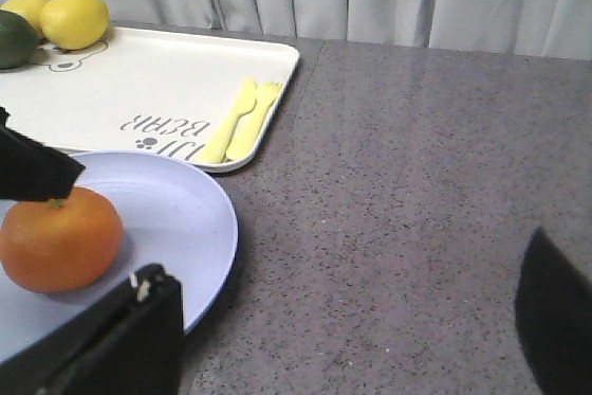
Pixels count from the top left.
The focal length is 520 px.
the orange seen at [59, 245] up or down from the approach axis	Down
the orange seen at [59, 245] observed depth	12.9 inches
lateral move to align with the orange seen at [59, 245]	Left: 6.9 inches
